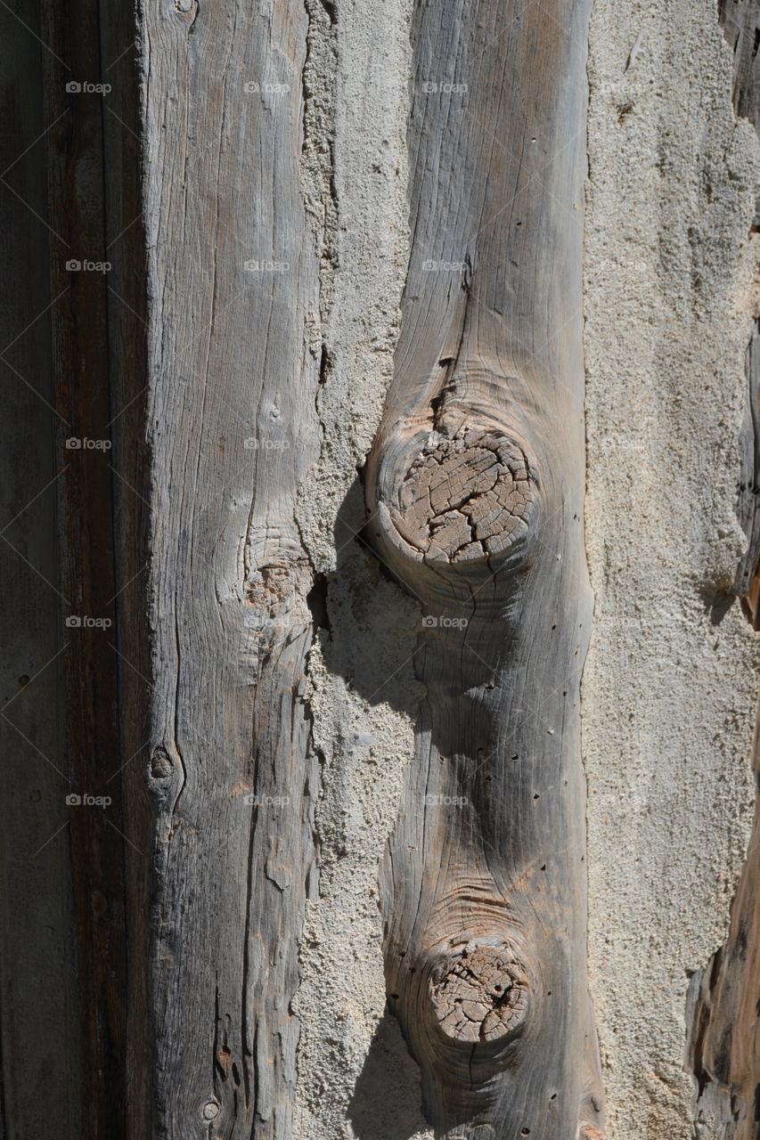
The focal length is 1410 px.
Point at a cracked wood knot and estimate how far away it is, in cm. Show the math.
Pixel: (466, 496)
Edge pixels: (403, 538), (527, 456)
Size in pixels = sqrt((527 - 403)**2 + (538 - 456)**2) = 149 px
Physical size ~ 6.0 cm
Depth = focal length * physical size / size in pixels = 1410 * 6.0 / 149 = 56.8 cm
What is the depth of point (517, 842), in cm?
60.4
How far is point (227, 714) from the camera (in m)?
0.571
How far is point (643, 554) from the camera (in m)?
0.642
